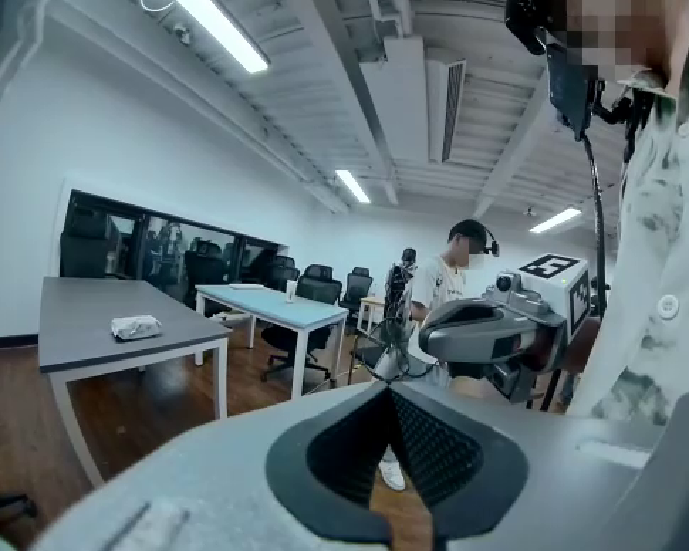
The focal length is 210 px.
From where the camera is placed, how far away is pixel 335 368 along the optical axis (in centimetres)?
202.6

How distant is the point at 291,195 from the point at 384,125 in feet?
8.299

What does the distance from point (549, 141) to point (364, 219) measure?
341.9 cm

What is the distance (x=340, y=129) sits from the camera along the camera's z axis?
257.0 centimetres

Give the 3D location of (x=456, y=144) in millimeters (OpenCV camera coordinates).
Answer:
(1323, -1649, 2174)

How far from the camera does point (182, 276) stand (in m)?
2.567

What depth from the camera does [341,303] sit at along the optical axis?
3.975 meters

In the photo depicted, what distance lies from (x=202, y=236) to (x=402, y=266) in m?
2.670

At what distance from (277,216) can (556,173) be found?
14.328 ft

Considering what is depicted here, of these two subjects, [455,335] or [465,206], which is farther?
[465,206]

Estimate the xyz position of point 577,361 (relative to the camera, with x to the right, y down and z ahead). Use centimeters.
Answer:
(25.8, 10.0, 14.6)

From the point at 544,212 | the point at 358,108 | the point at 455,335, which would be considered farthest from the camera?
the point at 544,212

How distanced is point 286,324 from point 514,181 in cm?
348.1

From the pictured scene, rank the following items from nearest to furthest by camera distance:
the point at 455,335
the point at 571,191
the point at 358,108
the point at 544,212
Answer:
1. the point at 455,335
2. the point at 358,108
3. the point at 571,191
4. the point at 544,212

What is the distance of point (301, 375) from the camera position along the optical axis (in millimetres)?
1396

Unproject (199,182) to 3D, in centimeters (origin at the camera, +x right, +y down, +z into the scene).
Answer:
(-181.8, -113.0, 237.3)

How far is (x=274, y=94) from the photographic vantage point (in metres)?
2.065

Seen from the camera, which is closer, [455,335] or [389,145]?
[455,335]

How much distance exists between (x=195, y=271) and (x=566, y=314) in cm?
267.3

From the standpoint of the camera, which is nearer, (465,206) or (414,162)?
(414,162)

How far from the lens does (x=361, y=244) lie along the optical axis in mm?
4365

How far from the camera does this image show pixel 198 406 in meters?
1.279

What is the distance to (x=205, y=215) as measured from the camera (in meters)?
2.576
